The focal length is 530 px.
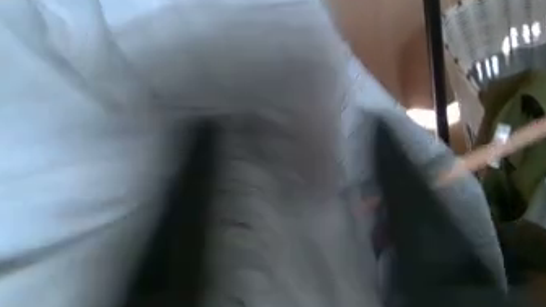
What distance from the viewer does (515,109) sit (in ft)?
2.317

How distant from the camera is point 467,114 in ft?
2.772

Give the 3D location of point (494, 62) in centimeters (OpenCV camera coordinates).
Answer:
(39.7, -16.4, 97.1)

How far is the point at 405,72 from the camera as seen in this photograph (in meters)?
1.138

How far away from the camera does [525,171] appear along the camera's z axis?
742 mm

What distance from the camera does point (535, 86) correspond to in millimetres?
683

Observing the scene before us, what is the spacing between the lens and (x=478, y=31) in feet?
3.081

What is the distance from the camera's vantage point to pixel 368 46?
1.033 metres

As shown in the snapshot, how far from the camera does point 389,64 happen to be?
1095 millimetres

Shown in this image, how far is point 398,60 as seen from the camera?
1.101 meters

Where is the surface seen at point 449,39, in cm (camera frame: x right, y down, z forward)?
(28.7, -18.7, 88.2)
